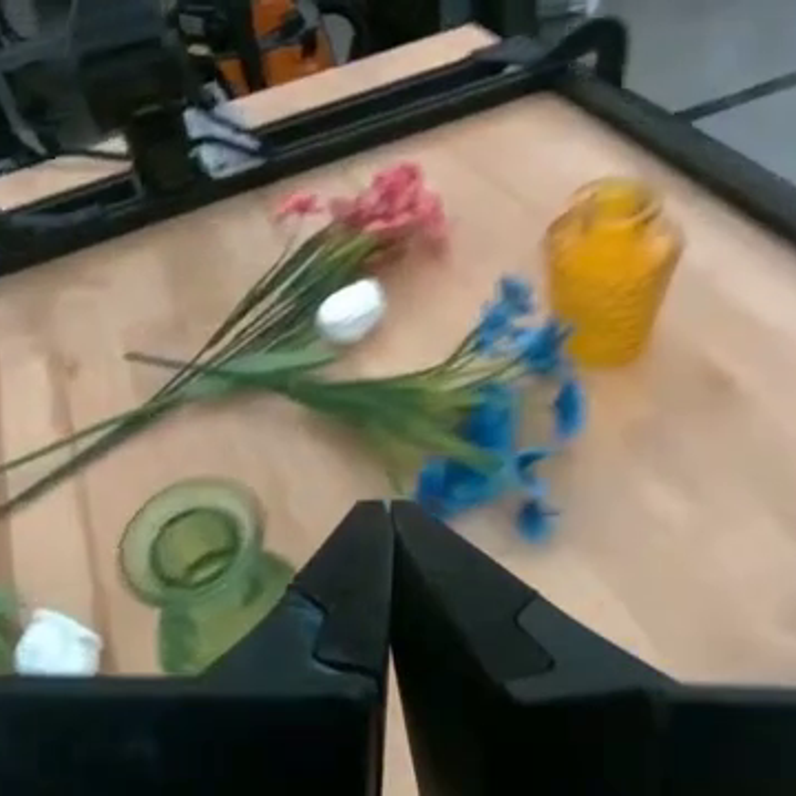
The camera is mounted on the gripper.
1. Splitting the image with a vertical line between the yellow vase located at 613,242 and the green vase located at 200,567, is the green vase located at 200,567 in the right or left part?
left
2. With focus locked on the yellow vase located at 613,242, does the green vase located at 200,567 sit in front of the focus or behind the focus?
in front of the focus
3. Which way, right or left, should you tell someone standing in front of the camera and facing it to turn so the yellow vase located at 613,242 is straight ahead?
left
